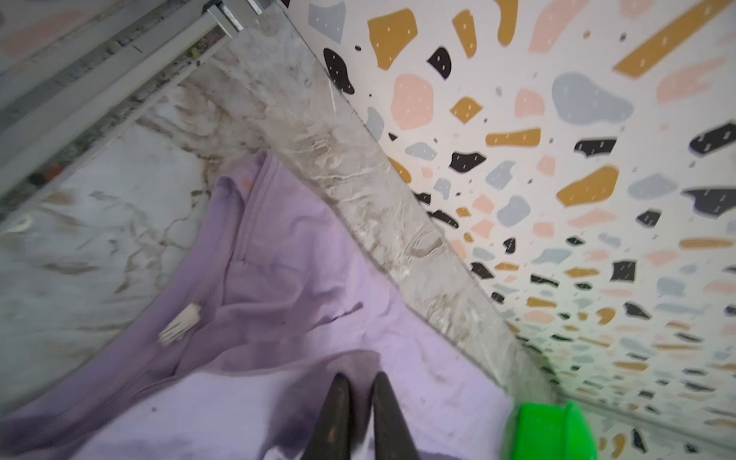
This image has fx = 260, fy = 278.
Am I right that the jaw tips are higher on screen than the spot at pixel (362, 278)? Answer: Nope.
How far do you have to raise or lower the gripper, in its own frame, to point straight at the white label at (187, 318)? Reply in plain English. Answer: The gripper's vertical error to the white label at (187, 318), expressed in its own frame, is 45 mm down.
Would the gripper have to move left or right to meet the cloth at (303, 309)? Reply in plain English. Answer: The side of the gripper that the cloth at (303, 309) is on is the left.
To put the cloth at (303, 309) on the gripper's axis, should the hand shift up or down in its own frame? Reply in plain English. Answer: To aim directly at the cloth at (303, 309), the end effector must shift, in its own frame, down.
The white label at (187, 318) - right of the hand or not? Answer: Nope.
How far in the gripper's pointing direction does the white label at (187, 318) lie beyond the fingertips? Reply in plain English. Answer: Along the gripper's pointing direction, the white label at (187, 318) lies ahead of the fingertips by 86 mm.
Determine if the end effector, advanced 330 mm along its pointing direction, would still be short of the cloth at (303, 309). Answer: Nope.
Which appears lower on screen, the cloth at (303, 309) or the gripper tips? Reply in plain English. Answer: The gripper tips are lower in the frame.
